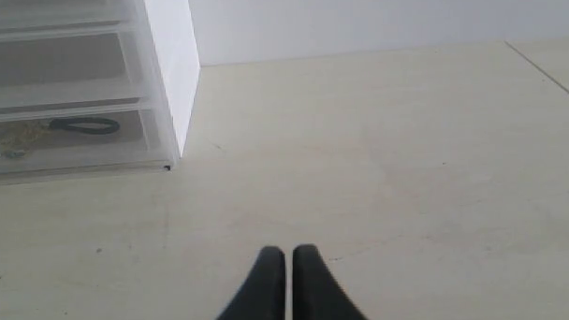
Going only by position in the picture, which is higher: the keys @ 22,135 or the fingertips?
The keys @ 22,135.
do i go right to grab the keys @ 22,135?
Nope.
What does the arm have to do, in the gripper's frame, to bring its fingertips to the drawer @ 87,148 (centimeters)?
20.0cm left; 8.4cm down; 34.1cm forward.
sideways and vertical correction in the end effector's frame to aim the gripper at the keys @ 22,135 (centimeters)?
25.3cm left; 6.6cm down.
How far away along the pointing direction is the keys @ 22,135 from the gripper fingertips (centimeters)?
Around 32.8cm.
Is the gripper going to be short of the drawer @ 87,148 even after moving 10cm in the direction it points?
Yep.
